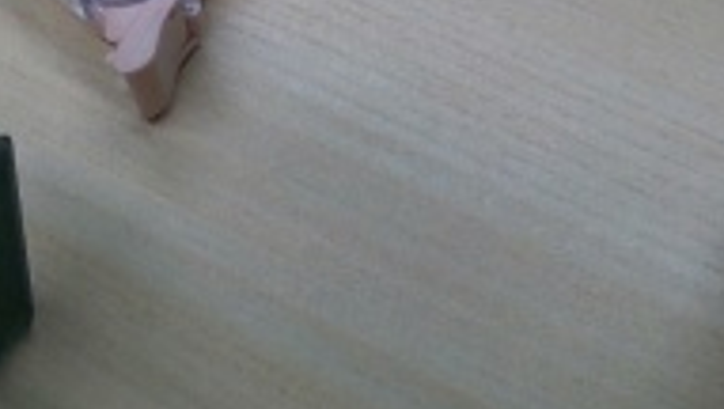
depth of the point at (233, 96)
I'd say 110 millimeters.

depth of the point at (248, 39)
I'd say 113 millimeters.

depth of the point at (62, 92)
I'd say 109 millimeters.

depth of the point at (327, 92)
I'd say 110 millimeters.

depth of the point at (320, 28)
I'd say 114 millimeters.

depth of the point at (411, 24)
I'd say 114 millimeters.

